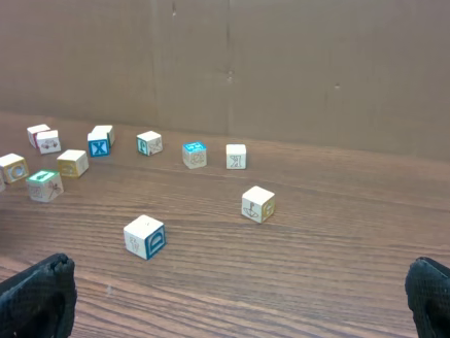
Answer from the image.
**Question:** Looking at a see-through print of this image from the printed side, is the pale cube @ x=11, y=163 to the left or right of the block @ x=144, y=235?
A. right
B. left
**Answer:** B. left

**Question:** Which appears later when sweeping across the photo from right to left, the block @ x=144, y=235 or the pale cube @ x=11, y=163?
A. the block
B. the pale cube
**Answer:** B. the pale cube

